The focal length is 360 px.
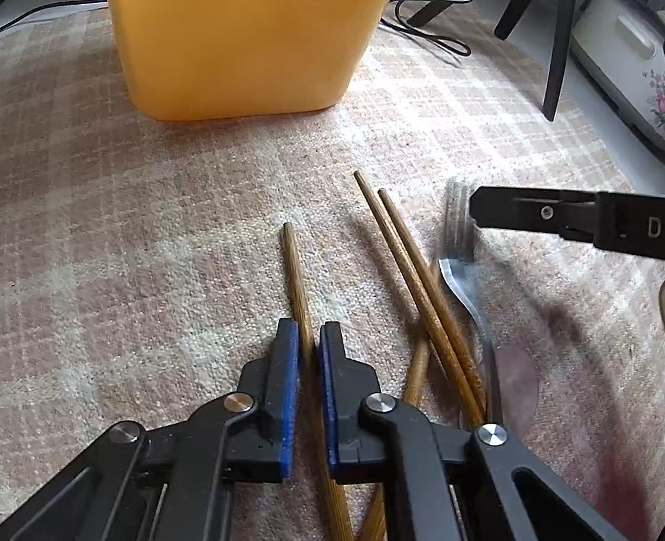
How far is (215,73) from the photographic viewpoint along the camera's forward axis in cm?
13.1

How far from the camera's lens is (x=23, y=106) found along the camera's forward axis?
132 millimetres

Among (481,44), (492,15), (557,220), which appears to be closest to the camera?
(557,220)

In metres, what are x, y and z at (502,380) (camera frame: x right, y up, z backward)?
(0.075, -0.049, -0.143)

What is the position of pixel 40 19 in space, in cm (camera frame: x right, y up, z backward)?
(-22.5, 19.1, -16.2)

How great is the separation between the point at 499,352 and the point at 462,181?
0.093 meters

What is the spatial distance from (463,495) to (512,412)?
0.296 feet

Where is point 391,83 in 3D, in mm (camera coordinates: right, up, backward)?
(40, 118, -210)

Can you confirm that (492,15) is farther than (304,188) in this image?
Yes

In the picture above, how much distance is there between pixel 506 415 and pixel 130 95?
22.5cm

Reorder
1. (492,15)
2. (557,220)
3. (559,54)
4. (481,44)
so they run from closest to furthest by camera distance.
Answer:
1. (557,220)
2. (559,54)
3. (481,44)
4. (492,15)

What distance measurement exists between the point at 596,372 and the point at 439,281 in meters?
0.117

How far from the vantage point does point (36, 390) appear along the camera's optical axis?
0.093 m

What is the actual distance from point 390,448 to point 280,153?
135 mm

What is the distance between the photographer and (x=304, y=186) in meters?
0.158

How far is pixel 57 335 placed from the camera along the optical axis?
10.3 cm

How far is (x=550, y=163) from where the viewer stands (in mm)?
229

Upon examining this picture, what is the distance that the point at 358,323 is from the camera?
13.9 cm

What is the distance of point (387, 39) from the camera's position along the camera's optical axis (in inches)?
9.43

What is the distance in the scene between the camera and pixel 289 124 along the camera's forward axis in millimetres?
171

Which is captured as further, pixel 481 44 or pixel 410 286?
pixel 481 44

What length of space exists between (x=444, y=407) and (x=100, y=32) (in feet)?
0.961

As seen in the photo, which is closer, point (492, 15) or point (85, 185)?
point (85, 185)
